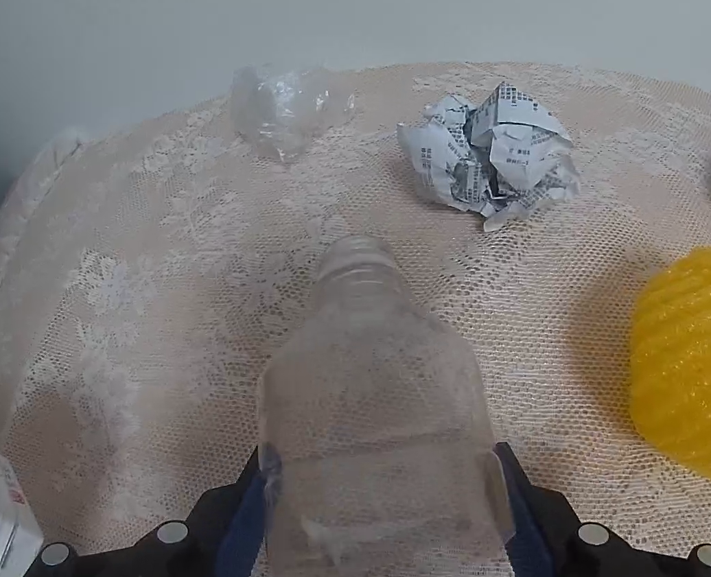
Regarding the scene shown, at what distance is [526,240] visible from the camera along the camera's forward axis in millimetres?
171

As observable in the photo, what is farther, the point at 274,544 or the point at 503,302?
the point at 503,302

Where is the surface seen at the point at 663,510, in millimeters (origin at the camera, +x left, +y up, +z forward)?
(-109, -74, 104)

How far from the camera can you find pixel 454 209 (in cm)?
18.6

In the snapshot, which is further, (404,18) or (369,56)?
(369,56)

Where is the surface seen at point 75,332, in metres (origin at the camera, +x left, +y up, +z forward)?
(0.161, -0.019, 0.204)

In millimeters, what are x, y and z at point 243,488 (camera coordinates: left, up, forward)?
(28, -47, 90)

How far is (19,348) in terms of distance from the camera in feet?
0.696

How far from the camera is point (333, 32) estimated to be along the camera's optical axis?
23.9 cm

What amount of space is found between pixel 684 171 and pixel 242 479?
0.250 metres

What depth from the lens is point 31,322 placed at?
22.0 cm

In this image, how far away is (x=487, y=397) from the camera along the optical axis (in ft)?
0.464

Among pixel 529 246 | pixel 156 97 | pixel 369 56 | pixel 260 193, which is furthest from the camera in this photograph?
pixel 156 97

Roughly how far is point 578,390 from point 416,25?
0.230m

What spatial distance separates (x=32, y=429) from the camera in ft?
0.587

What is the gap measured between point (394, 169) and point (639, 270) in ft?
0.412

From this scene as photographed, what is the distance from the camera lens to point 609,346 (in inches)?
5.52

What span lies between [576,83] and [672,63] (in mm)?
85

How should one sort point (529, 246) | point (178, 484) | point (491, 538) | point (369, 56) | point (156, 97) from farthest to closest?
point (156, 97) > point (369, 56) > point (529, 246) > point (178, 484) > point (491, 538)

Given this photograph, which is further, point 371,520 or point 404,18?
point 404,18

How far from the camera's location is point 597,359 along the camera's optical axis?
0.139 m

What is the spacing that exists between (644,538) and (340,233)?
177 mm

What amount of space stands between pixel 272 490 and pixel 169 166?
0.763 ft
